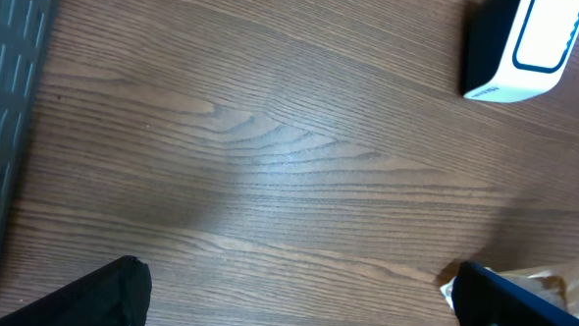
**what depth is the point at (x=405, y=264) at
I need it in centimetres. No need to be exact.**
37 centimetres, roughly.

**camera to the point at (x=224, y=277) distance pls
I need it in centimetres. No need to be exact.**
32 centimetres from the camera.

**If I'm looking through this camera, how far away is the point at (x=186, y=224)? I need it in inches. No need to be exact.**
Roughly 12 inches from the viewpoint.

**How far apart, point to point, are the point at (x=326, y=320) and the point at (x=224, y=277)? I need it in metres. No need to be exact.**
roughly 0.12 metres

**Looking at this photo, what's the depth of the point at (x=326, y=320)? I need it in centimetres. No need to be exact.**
Maybe 35 centimetres.

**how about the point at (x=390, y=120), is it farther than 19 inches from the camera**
no

